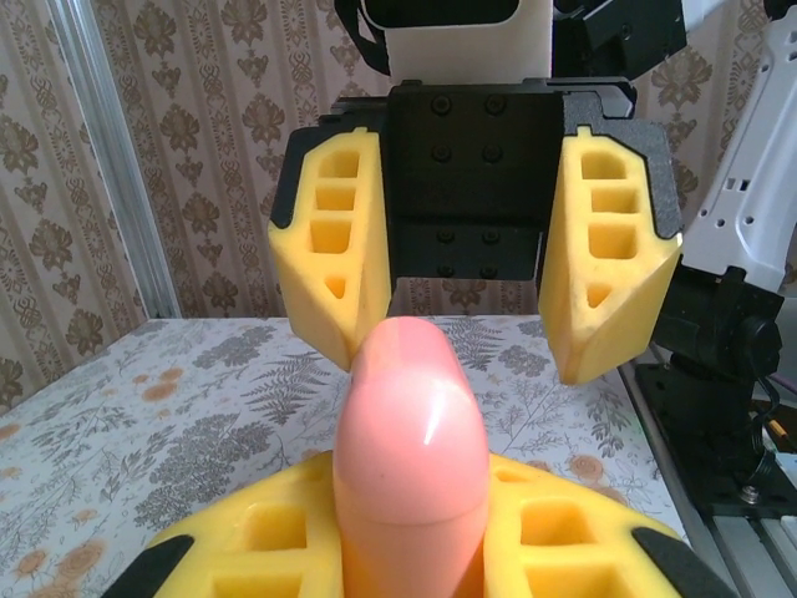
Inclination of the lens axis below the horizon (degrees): 22
